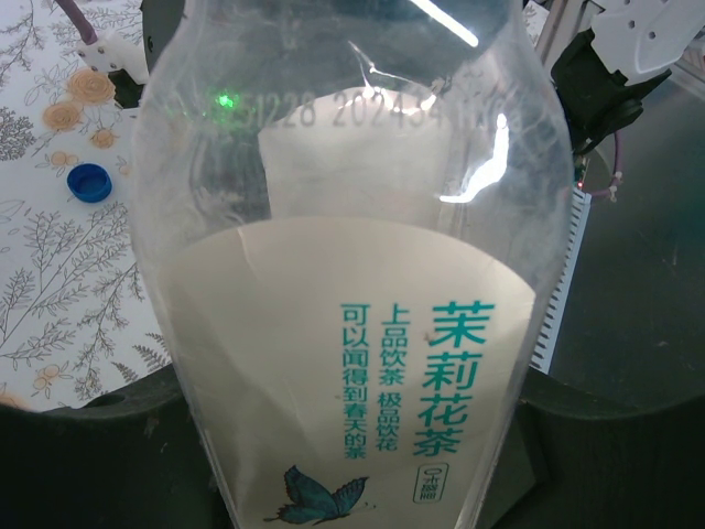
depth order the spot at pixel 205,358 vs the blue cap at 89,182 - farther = blue cap at 89,182
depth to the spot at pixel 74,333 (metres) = 0.32
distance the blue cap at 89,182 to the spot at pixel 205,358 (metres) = 0.36
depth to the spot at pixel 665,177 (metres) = 0.56
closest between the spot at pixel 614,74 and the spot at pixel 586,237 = spot at pixel 614,74
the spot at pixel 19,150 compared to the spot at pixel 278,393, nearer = spot at pixel 278,393
